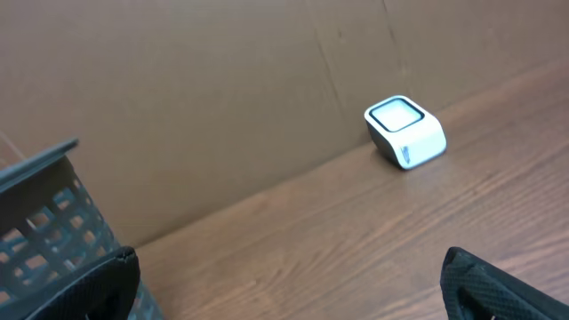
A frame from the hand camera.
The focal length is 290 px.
Which is further off, pixel (10, 210) or pixel (116, 36)?
Pixel (116, 36)

Distance from pixel (378, 176) to pixel (20, 71)?
69.3 cm

What's the depth of pixel (220, 261) in this frame?
49.0 cm

Is pixel (20, 71) less than 80 cm out from the lens? True or false?
True

Is it pixel (271, 195) or pixel (378, 176) that's farther from the camera?
Pixel (271, 195)

